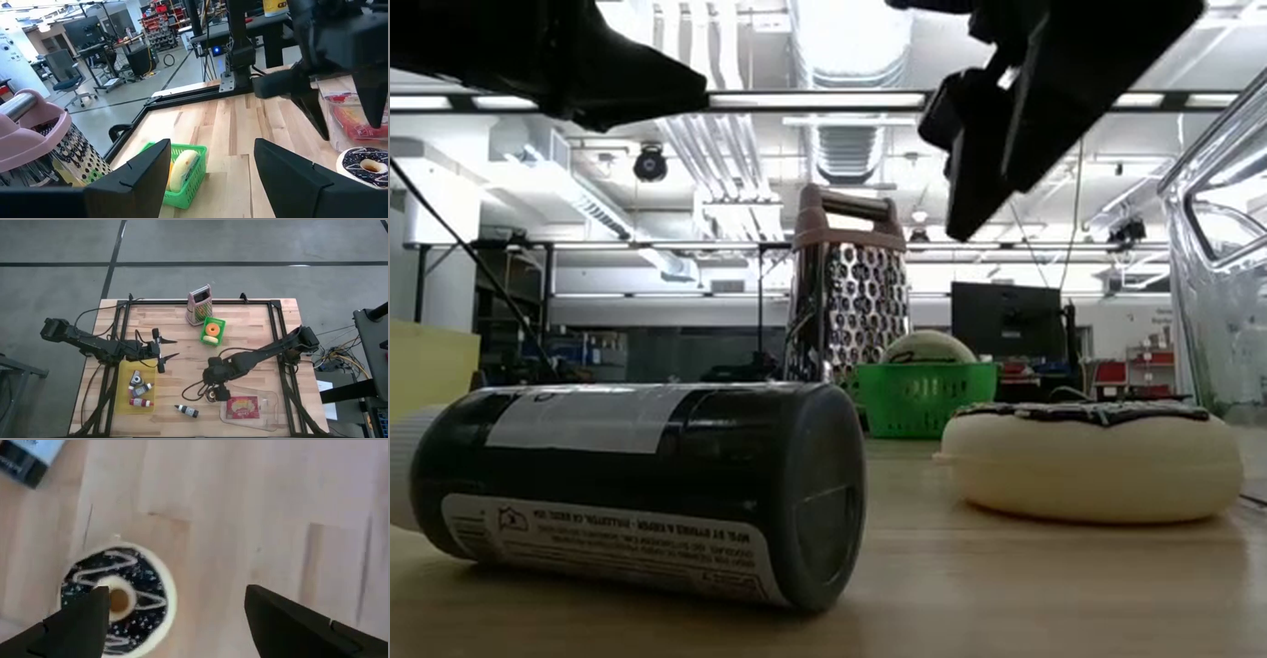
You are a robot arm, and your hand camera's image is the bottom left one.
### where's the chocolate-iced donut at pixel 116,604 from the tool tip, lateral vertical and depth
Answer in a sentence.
Using the gripper's own axes, the move from the fingertips to the chocolate-iced donut at pixel 116,604 is 3.9 cm to the left, 4.2 cm down and 6.7 cm forward.

